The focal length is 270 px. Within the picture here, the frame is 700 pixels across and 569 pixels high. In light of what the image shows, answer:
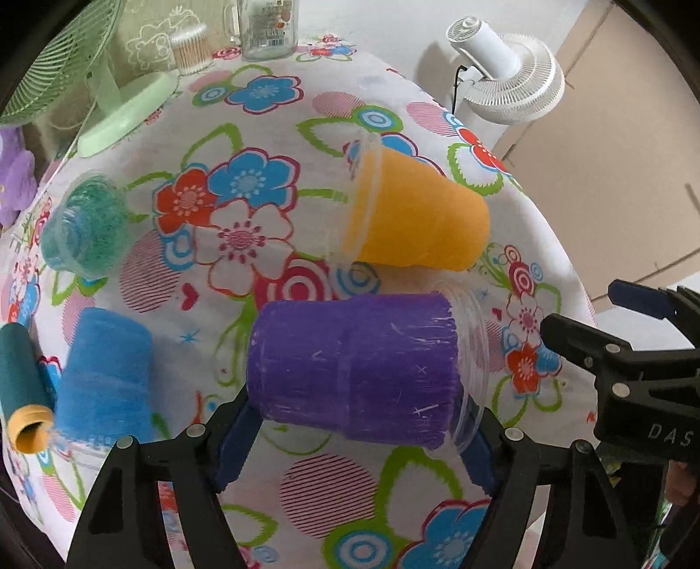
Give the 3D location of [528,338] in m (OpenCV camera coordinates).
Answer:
(0.132, 0.025, 0.170)

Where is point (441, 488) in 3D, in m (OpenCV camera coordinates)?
(0.057, 0.118, 0.137)

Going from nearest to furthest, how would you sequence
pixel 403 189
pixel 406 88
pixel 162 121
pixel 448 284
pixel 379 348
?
pixel 379 348 → pixel 403 189 → pixel 448 284 → pixel 162 121 → pixel 406 88

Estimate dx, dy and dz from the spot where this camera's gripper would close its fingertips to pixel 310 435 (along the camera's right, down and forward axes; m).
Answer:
(-0.024, 0.040, 0.009)

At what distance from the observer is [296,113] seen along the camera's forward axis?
0.671ft

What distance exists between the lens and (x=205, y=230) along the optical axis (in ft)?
0.54

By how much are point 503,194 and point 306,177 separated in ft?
0.58

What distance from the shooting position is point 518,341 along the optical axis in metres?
0.17

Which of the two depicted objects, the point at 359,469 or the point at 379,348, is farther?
the point at 359,469

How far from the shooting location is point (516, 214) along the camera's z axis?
201 mm

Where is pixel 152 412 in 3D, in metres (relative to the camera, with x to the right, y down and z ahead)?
(-0.129, 0.070, 0.128)

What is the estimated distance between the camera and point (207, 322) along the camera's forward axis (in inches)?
5.84

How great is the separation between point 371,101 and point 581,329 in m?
0.27

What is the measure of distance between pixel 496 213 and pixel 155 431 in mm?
307

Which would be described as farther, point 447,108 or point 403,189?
point 447,108

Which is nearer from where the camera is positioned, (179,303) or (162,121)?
(179,303)

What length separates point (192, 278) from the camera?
0.15 m

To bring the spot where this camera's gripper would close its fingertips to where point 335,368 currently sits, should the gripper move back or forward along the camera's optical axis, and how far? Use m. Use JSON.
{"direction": "back", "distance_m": 0.046}

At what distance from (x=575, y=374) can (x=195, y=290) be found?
11.96 inches

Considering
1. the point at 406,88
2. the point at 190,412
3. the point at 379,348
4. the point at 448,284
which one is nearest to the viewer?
the point at 379,348

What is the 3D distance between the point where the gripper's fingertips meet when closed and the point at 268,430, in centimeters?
6.1

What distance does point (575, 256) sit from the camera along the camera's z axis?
0.89 m

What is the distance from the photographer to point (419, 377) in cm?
8.0

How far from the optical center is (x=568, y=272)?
0.19 m

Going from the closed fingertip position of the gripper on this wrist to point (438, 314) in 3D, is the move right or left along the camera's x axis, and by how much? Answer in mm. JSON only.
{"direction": "right", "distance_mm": 29}

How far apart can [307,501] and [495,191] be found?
0.929 ft

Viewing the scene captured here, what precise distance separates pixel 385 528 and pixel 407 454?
0.182ft
